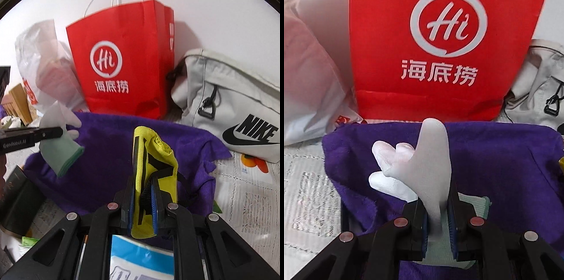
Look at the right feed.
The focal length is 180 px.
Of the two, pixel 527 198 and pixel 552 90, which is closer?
pixel 527 198

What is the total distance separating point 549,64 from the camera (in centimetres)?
21.3

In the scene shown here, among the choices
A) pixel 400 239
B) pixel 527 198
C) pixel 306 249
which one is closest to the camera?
pixel 400 239

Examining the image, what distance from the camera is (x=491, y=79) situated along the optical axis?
219 mm

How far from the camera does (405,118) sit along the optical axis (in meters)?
0.265

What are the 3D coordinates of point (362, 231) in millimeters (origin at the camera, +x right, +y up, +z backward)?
(-60, -87, -144)

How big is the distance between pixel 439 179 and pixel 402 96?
0.556ft

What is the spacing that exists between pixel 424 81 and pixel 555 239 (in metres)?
0.279

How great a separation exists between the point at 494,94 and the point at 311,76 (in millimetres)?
247

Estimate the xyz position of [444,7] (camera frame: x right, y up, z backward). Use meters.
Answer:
(0.019, 0.140, -0.147)

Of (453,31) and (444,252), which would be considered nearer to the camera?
(444,252)

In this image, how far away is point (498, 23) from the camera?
0.159 meters

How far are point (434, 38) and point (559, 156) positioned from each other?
0.880 ft

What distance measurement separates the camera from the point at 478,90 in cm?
23.2

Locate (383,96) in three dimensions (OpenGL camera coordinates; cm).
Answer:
(-5.7, 6.0, -23.6)

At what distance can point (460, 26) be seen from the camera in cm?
16.3

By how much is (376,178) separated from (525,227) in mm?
186

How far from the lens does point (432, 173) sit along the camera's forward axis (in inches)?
3.62

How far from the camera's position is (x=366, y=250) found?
6.4cm

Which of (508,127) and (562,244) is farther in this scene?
(508,127)

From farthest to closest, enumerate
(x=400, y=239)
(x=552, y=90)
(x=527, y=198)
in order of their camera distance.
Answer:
(x=552, y=90) > (x=527, y=198) > (x=400, y=239)

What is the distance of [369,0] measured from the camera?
0.448 ft

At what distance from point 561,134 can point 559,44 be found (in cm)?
18.5
